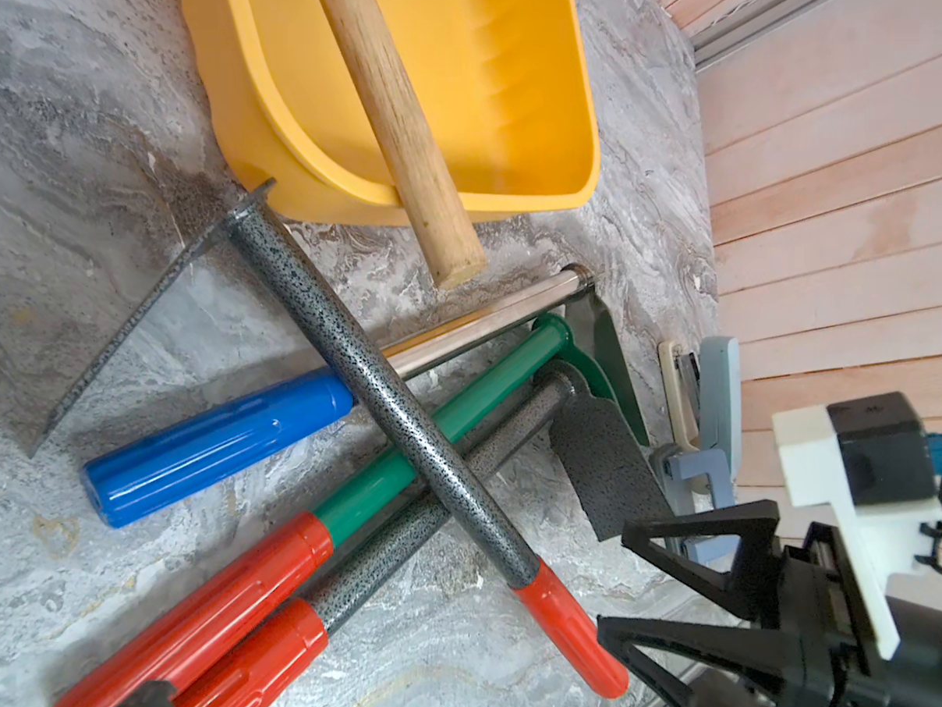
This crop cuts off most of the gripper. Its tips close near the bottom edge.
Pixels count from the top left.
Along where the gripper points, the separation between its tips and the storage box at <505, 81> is 14 in.
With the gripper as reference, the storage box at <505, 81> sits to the right.
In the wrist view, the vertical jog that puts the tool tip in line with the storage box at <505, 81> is 4 in up.
